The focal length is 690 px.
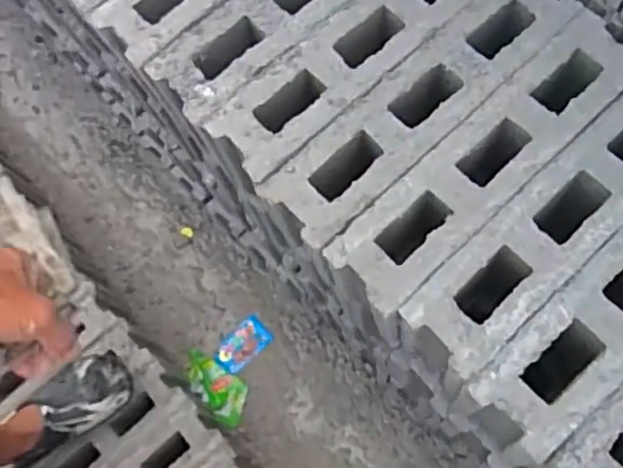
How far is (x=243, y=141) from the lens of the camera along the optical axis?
0.751 m

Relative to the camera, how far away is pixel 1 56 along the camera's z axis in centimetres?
184.4

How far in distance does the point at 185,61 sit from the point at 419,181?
0.295 meters

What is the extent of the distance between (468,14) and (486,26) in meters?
0.026

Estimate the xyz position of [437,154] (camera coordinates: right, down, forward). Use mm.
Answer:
(132, -83, 726)

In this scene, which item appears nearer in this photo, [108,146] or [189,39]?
[189,39]

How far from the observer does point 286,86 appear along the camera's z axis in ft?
2.523

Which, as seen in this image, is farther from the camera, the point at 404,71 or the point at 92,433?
the point at 92,433

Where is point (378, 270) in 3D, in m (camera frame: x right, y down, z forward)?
(0.067, 0.037, 0.691)

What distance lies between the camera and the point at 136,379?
1.236 meters

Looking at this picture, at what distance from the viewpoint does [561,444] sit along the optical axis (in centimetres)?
61.9

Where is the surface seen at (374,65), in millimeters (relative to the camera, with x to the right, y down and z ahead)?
(70, -187, 767)

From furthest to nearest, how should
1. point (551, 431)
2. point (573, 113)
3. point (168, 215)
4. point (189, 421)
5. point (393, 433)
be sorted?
point (168, 215) > point (393, 433) > point (189, 421) > point (573, 113) > point (551, 431)

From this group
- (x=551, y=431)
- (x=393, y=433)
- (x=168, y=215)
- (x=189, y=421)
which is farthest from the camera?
(x=168, y=215)

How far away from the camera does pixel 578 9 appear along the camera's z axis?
76.9cm

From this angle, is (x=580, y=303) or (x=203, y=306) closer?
(x=580, y=303)

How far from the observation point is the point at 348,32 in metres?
0.782

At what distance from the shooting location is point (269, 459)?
1418 mm

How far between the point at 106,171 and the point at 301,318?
1.987 ft

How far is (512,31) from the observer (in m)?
0.765

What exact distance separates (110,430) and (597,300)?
0.888 meters

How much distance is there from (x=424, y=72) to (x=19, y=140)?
4.293 feet

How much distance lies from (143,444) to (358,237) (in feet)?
2.308
